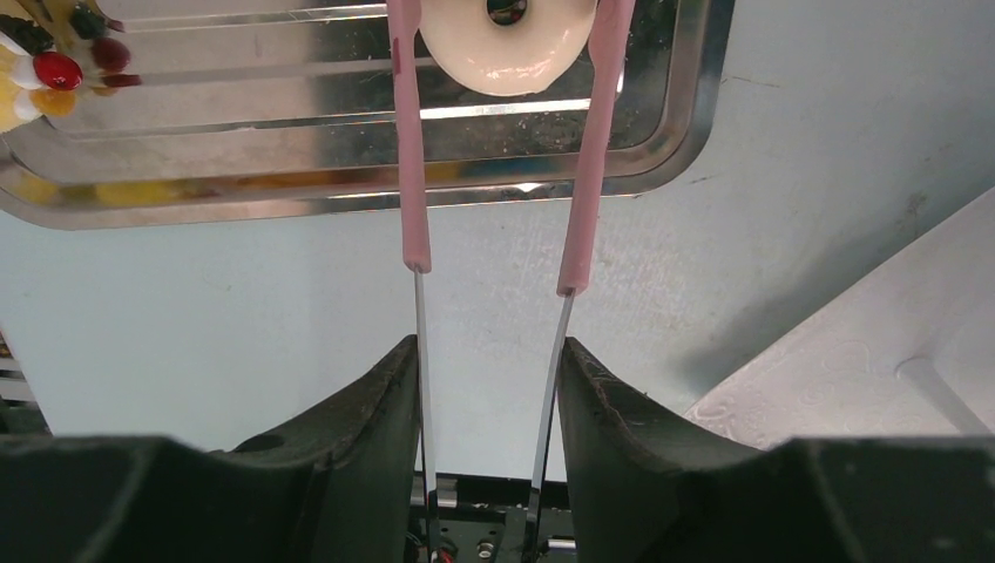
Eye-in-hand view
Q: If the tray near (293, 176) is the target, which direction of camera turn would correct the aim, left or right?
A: left
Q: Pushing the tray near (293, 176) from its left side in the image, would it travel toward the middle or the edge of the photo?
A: the middle
